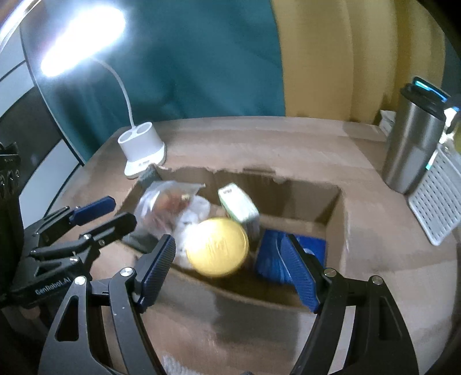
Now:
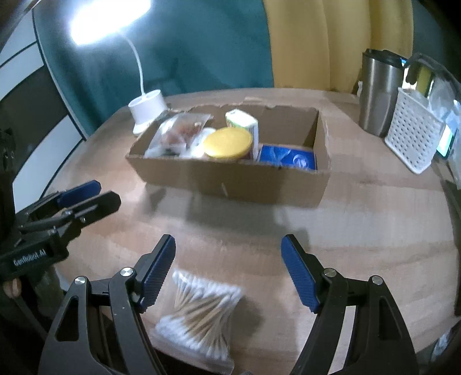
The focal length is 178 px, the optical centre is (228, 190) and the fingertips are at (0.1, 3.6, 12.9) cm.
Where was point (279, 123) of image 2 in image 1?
[288, 199]
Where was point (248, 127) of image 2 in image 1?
[245, 221]
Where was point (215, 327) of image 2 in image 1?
out of view
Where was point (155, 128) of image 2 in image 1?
[139, 193]
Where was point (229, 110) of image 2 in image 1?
[224, 183]
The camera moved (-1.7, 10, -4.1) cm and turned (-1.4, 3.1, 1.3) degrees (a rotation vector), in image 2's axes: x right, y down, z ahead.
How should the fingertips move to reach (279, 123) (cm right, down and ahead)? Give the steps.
Match in image 1: (288, 199)
Lens distortion: too large to triangulate
Depth by eye: about 23.9 cm
Right of the camera: about 7.5 cm
Down from the camera: about -9.7 cm
From the fingertips = (right, down, depth) - fingertips = (7.5, -9.7, 23.9) - (0.1, 3.6, 12.9) = (7.4, -13.3, 11.0) cm
Would the fingertips close on that exact spot? no
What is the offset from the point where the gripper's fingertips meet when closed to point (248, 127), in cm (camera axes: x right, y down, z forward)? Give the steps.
Match in image 1: (245, 221)
Lens distortion: small
With the camera's turn undone = (245, 221) rotated by (1.4, -3.1, -1.3) degrees = (236, 216)
Shift in y = 216 - 127 = 89 px
Pixels from centre = 216 - 190 = 26 px
Depth = (focal length * move down - pixels from centre * move ahead) / shift = (178 * 10 - 26 * (-4.1)) / 89 = (1780 - (-106.6)) / 89 = 1886.6 / 89 = 21.2 cm
Right of the camera: about 2.6 cm
Down from the camera: about -7.9 cm
From the fingertips = (right, down, depth) - fingertips = (2.6, -7.9, 21.2) - (0.1, 3.6, 12.9) = (2.5, -11.5, 8.3) cm
Would the fingertips close on that exact spot? no
